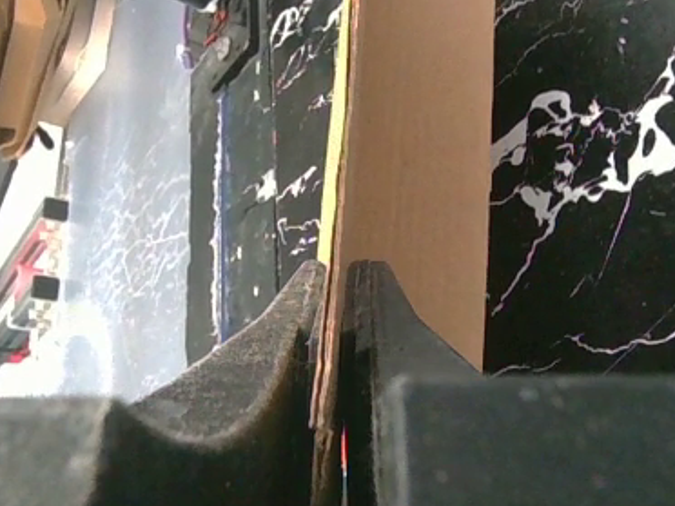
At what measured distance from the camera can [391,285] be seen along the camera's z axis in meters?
0.126

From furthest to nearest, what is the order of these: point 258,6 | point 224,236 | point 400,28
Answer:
point 258,6, point 224,236, point 400,28

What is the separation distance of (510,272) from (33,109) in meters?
0.827

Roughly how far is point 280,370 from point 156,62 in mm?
699

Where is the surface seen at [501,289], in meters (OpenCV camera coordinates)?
(0.065, 0.014, 0.279)

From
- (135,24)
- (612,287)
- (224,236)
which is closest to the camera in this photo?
(612,287)

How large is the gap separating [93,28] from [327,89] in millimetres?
628

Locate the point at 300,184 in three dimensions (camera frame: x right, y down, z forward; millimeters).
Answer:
(-22, -42, 426)

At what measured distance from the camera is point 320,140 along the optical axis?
1.370 ft

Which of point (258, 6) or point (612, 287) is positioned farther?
point (258, 6)

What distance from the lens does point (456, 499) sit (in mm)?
35

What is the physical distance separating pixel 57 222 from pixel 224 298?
1.717 ft

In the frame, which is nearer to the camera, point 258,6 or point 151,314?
point 258,6

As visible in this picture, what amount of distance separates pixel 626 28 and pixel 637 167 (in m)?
0.055

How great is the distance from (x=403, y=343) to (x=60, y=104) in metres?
1.009

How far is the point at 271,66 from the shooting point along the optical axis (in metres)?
0.499

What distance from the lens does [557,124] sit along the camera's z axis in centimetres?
26.8

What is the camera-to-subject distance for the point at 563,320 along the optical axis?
0.823ft

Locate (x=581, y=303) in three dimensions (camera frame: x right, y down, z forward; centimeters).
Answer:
(8.5, 1.8, 24.6)

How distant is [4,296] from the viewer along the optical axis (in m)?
1.017

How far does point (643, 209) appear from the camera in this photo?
0.231m

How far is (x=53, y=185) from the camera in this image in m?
1.031

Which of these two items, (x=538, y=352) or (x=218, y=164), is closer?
(x=538, y=352)
